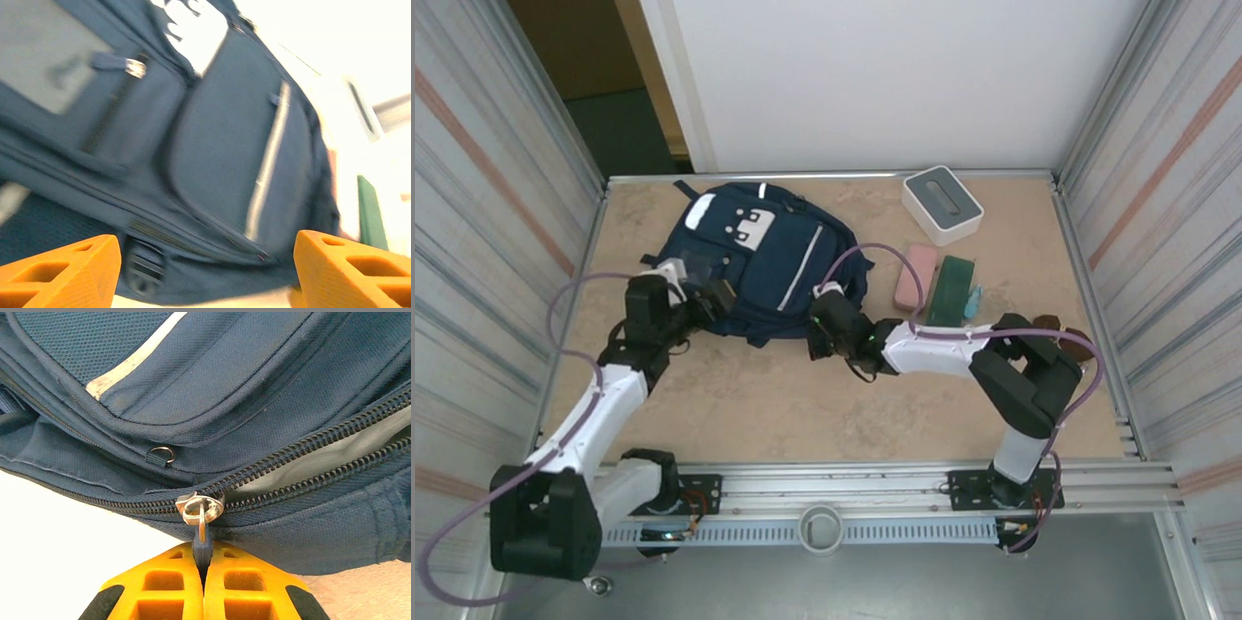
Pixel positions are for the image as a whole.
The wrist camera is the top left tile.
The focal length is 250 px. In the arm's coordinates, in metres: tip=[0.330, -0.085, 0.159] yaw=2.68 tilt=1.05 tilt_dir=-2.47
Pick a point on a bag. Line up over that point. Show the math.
Bag: at (225, 148)
Going straight down, the gripper lands at: (121, 254)
Error right in the picture ≈ 0.082 m
Error up in the picture ≈ 0.098 m
Picture right, in the arm's axes = (cos(yaw), sin(yaw)) = (cos(2.68), sin(2.68)) = (-0.895, 0.445)
Picture up, in the arm's axes = (-sin(yaw), cos(yaw)) = (-0.445, -0.895)
Move = error right · picture right + error up · picture up = 0.082 · (-0.895, 0.445) + 0.098 · (-0.445, -0.895) = (-0.117, -0.051) m
Target = tip + move = (0.330, -0.085) + (-0.117, -0.051) = (0.213, -0.136) m
Length of the move = √((-0.117)² + (-0.051)²) = 0.128 m
Already lined up (within 0.02 m)? 0.128 ≥ 0.02, so no
